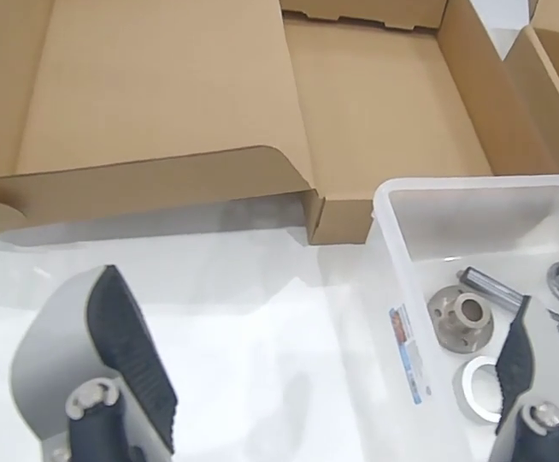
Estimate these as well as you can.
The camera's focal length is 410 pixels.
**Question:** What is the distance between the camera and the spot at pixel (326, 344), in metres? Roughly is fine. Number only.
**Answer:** 0.30

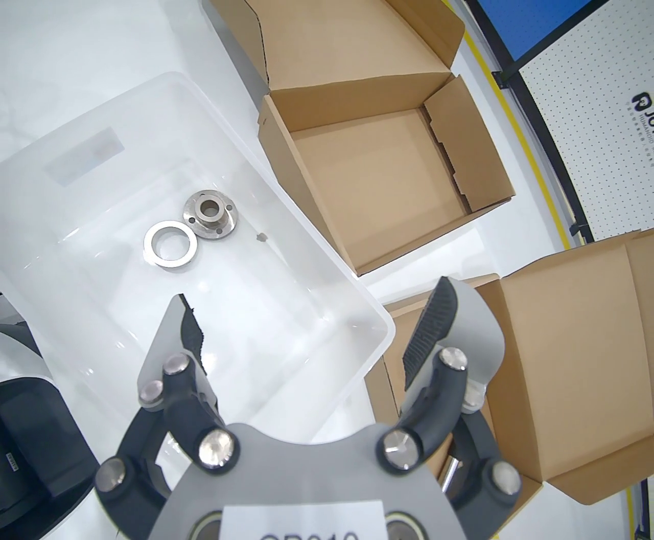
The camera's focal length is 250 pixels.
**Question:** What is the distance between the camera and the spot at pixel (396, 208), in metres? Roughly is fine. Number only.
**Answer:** 0.36

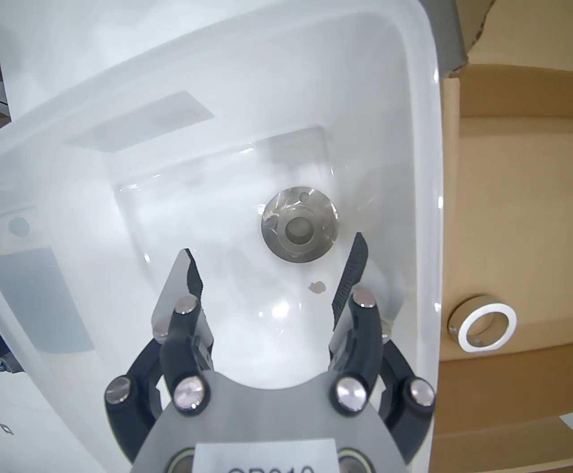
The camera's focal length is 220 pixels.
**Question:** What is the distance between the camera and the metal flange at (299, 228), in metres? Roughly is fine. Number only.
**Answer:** 0.17

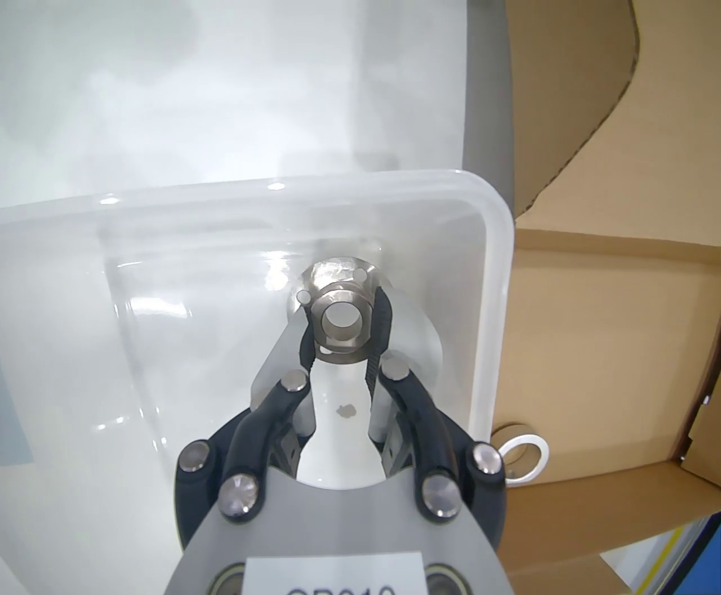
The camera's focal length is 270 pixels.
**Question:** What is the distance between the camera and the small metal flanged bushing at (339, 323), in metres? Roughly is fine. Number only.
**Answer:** 0.13

